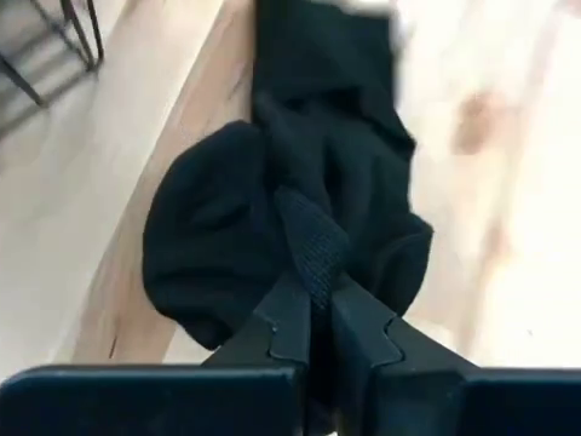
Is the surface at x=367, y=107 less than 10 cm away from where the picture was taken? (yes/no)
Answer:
No.
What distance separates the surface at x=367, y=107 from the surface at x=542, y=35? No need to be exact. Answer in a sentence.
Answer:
Measured point to point, the surface at x=367, y=107 and the surface at x=542, y=35 are 14 cm apart.
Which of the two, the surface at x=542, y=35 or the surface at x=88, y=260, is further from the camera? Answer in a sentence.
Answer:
Ranking the surface at x=542, y=35 and the surface at x=88, y=260 by depth, the farther comes out as the surface at x=542, y=35.
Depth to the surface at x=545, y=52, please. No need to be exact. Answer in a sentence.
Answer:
The distance from the camera to the surface at x=545, y=52 is 24 cm.
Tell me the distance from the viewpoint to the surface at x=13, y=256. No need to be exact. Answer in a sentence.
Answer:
The surface at x=13, y=256 has a depth from the camera of 17 cm.
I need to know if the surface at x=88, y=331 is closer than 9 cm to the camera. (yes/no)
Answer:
No.
